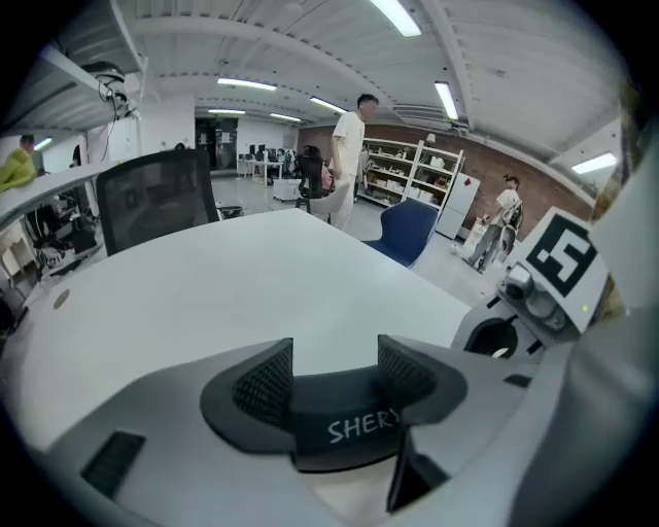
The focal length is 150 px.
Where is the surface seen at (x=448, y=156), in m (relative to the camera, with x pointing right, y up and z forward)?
(2.656, 2.379, 2.658)

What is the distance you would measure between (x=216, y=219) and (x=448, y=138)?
4.830 m

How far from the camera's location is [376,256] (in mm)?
346

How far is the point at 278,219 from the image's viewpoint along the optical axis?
42.7 cm

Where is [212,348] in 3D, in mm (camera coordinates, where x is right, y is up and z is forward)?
(-132, -97, 134)

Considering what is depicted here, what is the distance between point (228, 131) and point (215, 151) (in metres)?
0.829

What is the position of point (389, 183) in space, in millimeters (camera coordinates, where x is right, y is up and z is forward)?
(1551, 2080, 3791)

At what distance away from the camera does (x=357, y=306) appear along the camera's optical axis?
0.225m

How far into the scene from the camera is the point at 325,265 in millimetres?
293

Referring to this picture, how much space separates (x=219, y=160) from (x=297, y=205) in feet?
18.361

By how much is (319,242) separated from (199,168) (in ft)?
1.988

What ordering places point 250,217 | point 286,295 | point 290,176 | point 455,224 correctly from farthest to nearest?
point 290,176 > point 455,224 > point 250,217 > point 286,295

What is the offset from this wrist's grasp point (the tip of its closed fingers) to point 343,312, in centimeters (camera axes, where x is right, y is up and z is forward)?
(0.8, -1.9, 10.2)

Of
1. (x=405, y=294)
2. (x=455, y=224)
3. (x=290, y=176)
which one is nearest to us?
(x=405, y=294)

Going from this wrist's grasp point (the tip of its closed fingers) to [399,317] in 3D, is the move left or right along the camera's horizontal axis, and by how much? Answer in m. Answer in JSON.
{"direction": "right", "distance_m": 0.093}

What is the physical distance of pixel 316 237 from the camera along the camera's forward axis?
0.378 meters

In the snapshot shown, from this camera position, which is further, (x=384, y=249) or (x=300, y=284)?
(x=384, y=249)

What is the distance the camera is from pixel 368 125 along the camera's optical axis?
372.4 cm

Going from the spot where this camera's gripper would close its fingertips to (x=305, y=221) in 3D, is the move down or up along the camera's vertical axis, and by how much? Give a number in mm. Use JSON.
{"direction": "up", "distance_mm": 168}

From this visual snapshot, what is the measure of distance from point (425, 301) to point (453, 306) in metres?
0.064

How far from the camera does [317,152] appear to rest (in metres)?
2.021

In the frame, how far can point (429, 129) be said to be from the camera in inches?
108.67

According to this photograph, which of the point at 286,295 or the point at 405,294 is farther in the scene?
the point at 405,294

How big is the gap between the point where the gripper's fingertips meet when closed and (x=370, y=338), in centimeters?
9.6

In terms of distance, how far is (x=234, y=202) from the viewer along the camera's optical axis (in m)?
2.783

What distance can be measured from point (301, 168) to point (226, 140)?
14.583ft
